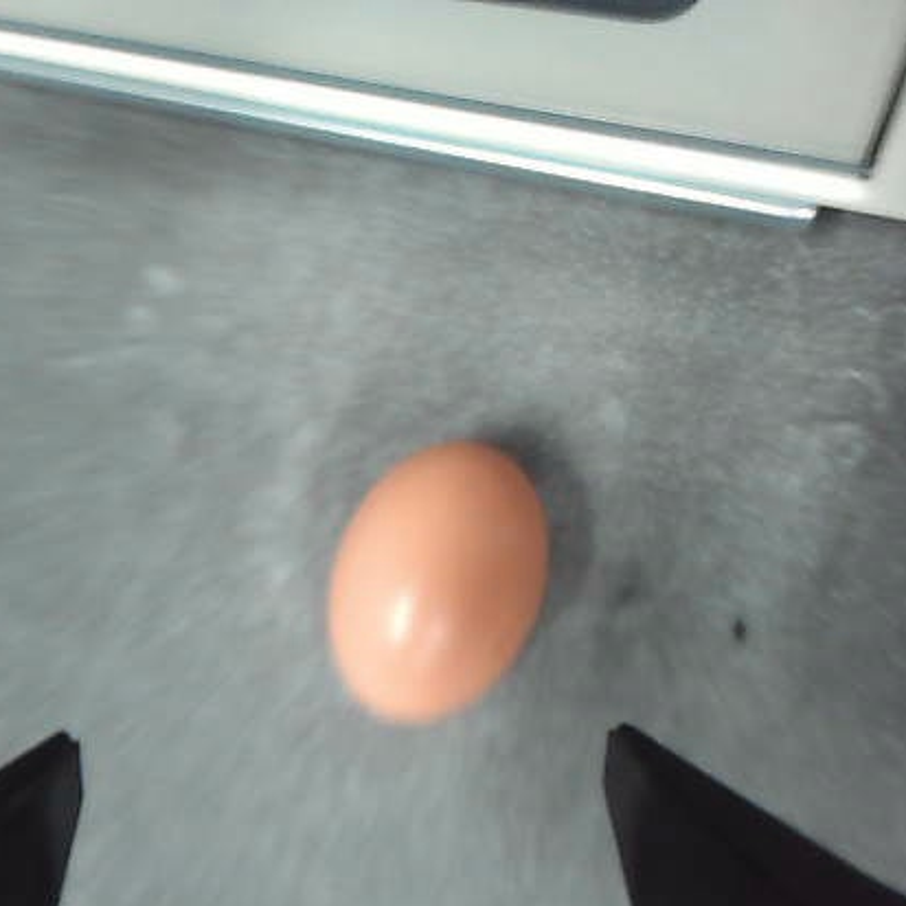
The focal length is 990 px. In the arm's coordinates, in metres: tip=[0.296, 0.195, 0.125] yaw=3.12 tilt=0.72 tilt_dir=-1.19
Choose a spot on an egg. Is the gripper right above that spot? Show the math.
Egg: pixel (439, 580)
Going straight down, the gripper lands at: (494, 785)
Error right in the image: about -0.003 m
Error up in the image: about 0.037 m
Image right, in the arm's axes = (cos(yaw), sin(yaw)) = (cos(3.12), sin(3.12)) = (-1.000, 0.022)
Image up, in the arm's axes = (-sin(yaw), cos(yaw)) = (-0.022, -1.000)
Move = error right * image right + error up * image up = -0.003 * (-1.000, 0.022) + 0.037 * (-0.022, -1.000) = (0.002, -0.037) m
Goal = tip + move = (0.296, 0.195) + (0.002, -0.037) = (0.298, 0.158) m
Length of the move = sqrt(0.002^2 + (-0.037)^2) = 0.037 m
Lined up (within 0.02 m)? 0.037 >= 0.02, so no
